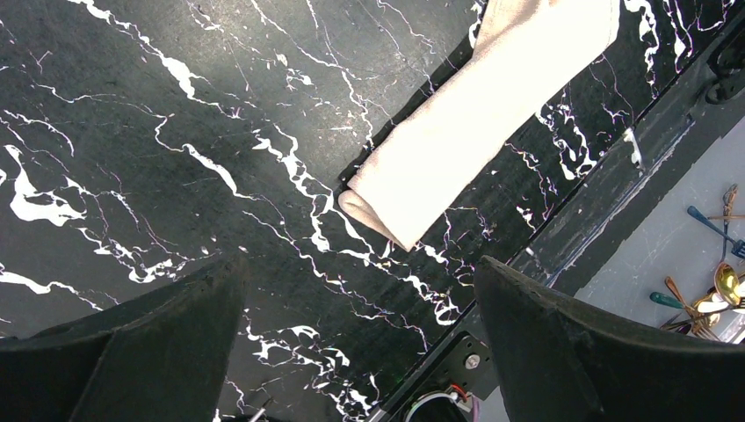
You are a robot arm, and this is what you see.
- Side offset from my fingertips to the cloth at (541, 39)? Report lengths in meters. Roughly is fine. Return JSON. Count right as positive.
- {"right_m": 0.14}
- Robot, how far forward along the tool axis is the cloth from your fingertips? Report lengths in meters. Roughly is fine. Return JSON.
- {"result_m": 0.20}
